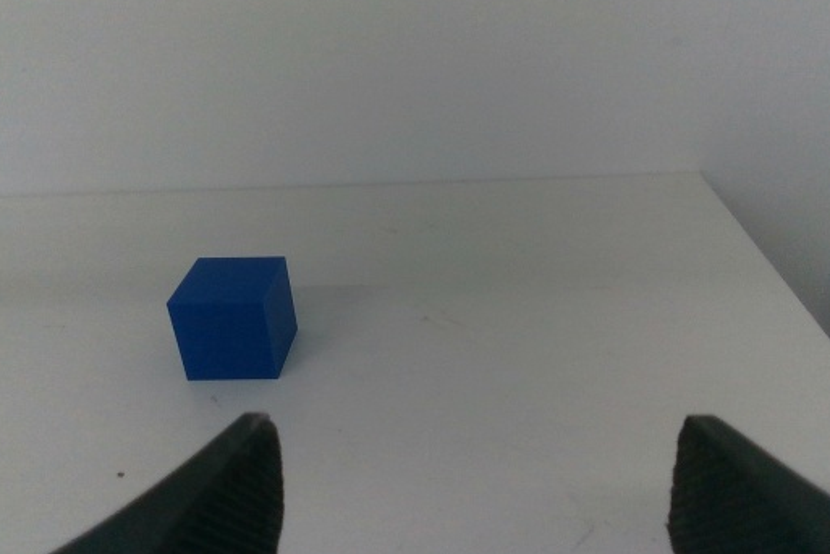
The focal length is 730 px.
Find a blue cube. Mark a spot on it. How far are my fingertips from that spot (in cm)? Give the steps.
Where the fingertips would meet: pixel (481, 460), depth ≈ 11.9 cm
Blue cube: pixel (233, 318), depth ≈ 39.0 cm
Forward = object depth - fingertip depth = 39.0 - 11.9 = 27.1 cm
Right of the fingertips ≈ -11.7 cm
Down from the fingertips ≈ -0.4 cm
Total distance = sqrt(forward^2 + right^2 + down^2) = sqrt(27.1^2 + (-11.7)^2 + (-0.4)^2) = 29.5 cm
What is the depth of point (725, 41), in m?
0.593
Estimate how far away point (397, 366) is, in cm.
41.8
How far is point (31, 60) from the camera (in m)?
0.607
